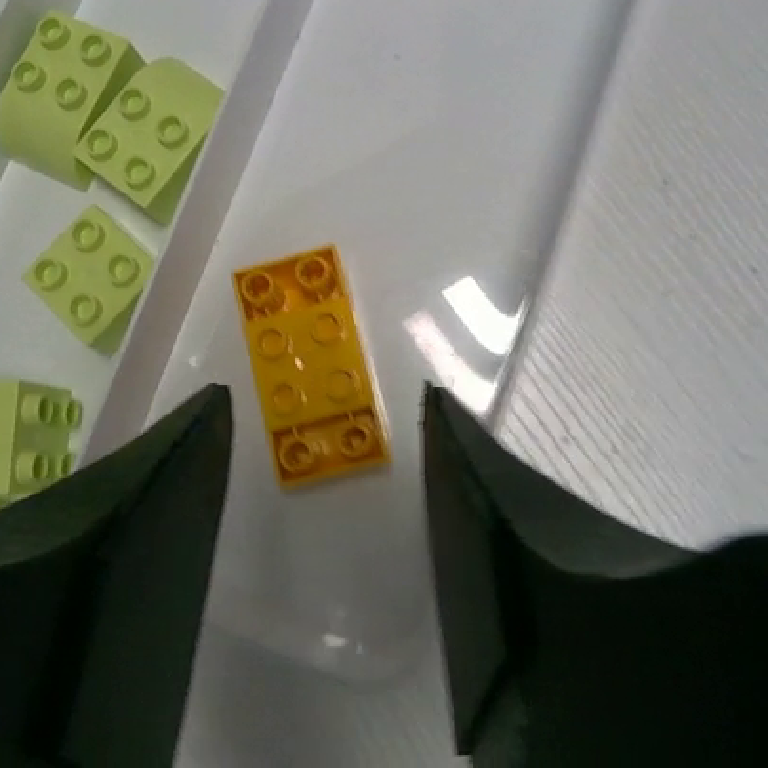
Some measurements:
Which sideways nudge to the lime brick located at (141, 147) is the risky one with the orange lego located at (303, 340) nearby, right or left from the camera's view? Answer in JSON.
=> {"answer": "right"}
For someone being photographed and looking back at this camera, is the lime green lego located at (75, 63) on their left or right? Answer in JSON.
=> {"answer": "right"}
Would a rule saying the gripper must be to the left of the lime green lego located at (75, 63), in the camera's view, be satisfied? Answer in JSON.
=> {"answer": "no"}
Which side of the lime brick located at (141, 147) would you tap to send it away from the middle of the picture, left or right? Answer in JSON.
=> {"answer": "right"}
